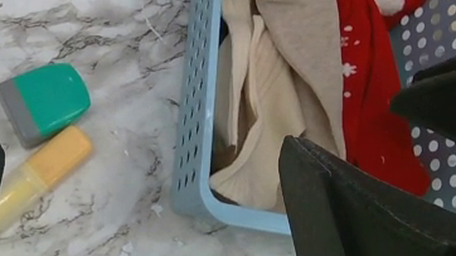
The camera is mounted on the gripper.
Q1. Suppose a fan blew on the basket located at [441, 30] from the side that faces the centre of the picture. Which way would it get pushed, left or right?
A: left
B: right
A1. B

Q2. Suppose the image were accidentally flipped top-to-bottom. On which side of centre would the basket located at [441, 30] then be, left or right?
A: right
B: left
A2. A

